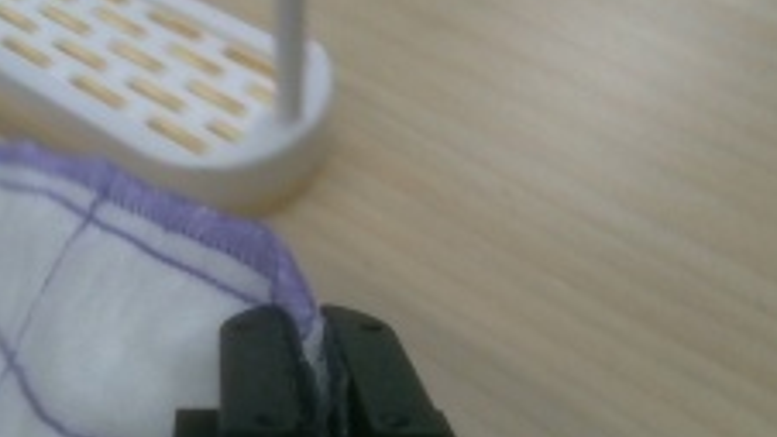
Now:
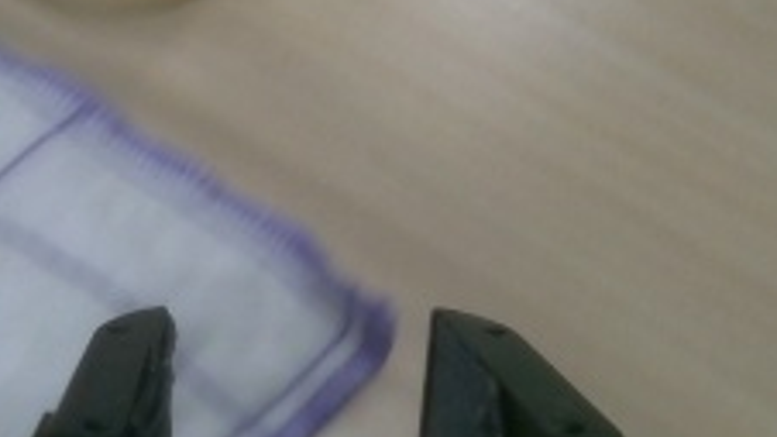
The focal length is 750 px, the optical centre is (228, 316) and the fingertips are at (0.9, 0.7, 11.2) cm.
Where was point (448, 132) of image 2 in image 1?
[529, 340]
